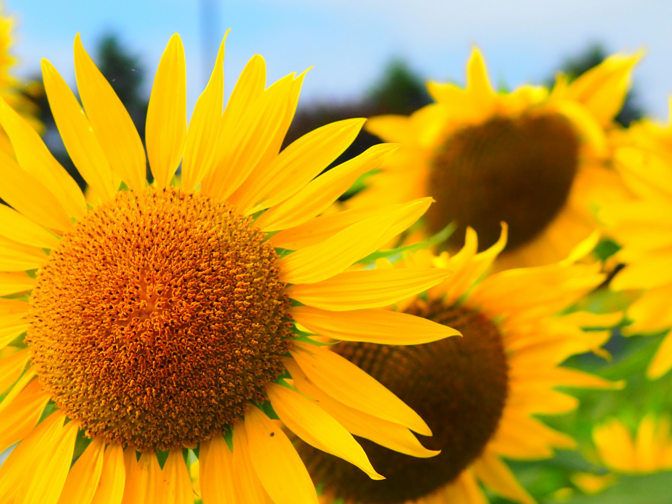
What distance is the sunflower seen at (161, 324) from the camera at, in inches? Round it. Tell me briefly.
The sunflower seen at (161, 324) lies at roughly 22 inches from the camera.
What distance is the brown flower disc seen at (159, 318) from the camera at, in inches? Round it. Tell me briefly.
The brown flower disc seen at (159, 318) lies at roughly 22 inches from the camera.
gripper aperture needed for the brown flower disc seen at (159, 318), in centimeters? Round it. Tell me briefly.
The real width of the brown flower disc seen at (159, 318) is roughly 11 centimeters.
